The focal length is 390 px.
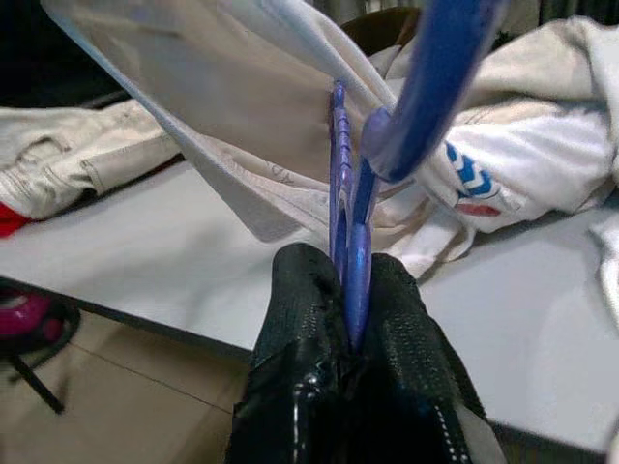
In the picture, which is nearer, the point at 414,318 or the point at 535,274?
the point at 414,318

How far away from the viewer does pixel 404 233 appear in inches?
11.12

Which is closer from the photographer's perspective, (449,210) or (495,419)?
(495,419)

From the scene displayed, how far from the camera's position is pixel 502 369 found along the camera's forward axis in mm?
193

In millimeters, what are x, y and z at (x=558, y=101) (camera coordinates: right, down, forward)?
(193, -102, 298)

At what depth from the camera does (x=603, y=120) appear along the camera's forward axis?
0.270m

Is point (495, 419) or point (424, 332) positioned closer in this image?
point (424, 332)

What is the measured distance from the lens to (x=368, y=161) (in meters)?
0.061

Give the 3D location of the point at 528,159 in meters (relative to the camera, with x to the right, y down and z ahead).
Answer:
(0.152, -0.051, 0.266)

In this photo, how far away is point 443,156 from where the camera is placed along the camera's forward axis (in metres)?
0.246

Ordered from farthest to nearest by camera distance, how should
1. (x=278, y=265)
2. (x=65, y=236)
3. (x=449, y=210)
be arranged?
(x=65, y=236) > (x=449, y=210) > (x=278, y=265)

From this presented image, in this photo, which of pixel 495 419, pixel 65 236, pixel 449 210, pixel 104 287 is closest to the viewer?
pixel 495 419

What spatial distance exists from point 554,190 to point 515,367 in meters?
0.138

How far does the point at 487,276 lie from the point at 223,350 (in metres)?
0.180

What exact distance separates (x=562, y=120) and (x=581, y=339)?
15.6cm

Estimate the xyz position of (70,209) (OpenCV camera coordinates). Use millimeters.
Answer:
(-368, -38, 601)

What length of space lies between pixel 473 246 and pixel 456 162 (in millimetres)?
64

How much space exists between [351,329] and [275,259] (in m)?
0.024

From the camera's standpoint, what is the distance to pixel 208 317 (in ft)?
0.913

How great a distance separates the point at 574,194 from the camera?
10.67 inches

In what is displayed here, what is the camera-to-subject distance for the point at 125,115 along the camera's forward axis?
627mm

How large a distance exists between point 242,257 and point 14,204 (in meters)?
0.450

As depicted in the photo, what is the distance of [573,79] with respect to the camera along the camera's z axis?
294mm
